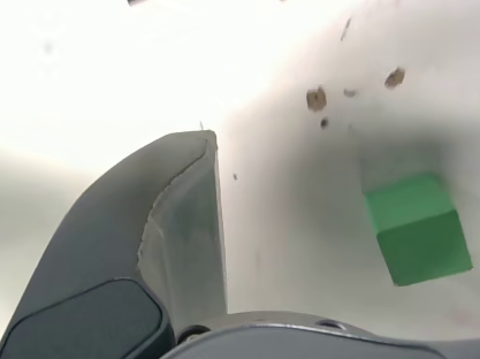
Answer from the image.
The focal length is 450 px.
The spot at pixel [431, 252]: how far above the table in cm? 4.2 cm.
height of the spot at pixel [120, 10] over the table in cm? 0.0 cm.
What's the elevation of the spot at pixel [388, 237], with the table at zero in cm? 4.1 cm.
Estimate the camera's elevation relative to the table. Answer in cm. 23.2 cm.
